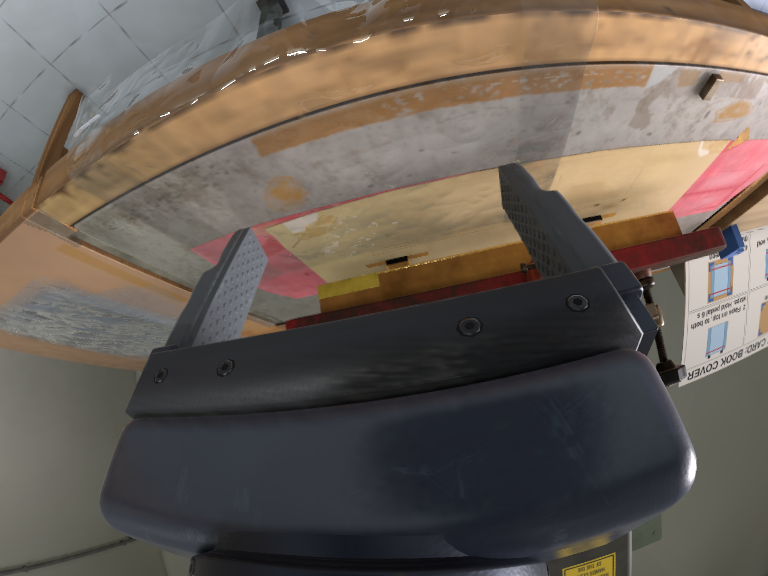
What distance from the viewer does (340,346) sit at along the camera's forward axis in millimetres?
67

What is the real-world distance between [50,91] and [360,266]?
115.0cm

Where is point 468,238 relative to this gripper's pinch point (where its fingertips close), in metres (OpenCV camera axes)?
(0.090, -0.018, 0.202)

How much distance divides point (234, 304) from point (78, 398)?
202.6 cm

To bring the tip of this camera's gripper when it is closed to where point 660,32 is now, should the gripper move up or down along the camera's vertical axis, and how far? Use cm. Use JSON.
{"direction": "up", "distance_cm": 10.3}

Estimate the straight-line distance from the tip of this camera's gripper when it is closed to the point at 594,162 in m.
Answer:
0.203

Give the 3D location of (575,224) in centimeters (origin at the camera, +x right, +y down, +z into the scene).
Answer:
(5.7, -1.9, 9.6)

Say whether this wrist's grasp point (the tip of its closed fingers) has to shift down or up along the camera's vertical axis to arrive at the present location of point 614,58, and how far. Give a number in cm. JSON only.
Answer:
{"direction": "up", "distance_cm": 9.2}

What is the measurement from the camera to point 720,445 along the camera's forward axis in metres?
1.064

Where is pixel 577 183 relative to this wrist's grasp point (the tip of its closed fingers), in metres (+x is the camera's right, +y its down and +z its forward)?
(0.171, -0.058, 0.117)

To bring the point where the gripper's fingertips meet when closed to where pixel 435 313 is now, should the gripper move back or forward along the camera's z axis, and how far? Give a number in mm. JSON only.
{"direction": "back", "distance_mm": 86}

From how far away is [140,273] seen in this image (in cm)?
30.2

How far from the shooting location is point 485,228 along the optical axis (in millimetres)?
337

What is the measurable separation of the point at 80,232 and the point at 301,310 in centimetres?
33.9

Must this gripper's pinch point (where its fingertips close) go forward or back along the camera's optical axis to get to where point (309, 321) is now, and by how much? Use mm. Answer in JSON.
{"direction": "forward", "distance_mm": 182}

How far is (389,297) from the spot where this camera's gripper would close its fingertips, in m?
0.183

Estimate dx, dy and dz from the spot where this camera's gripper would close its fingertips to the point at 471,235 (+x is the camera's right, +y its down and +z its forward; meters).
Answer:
(0.092, -0.020, 0.196)

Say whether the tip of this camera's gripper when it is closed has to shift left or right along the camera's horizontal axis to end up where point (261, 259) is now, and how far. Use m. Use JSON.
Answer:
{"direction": "left", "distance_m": 0.052}

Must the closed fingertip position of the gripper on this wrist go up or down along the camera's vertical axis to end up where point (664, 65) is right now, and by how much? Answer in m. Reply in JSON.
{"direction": "up", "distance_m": 0.100}

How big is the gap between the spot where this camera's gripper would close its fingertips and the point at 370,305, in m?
0.180
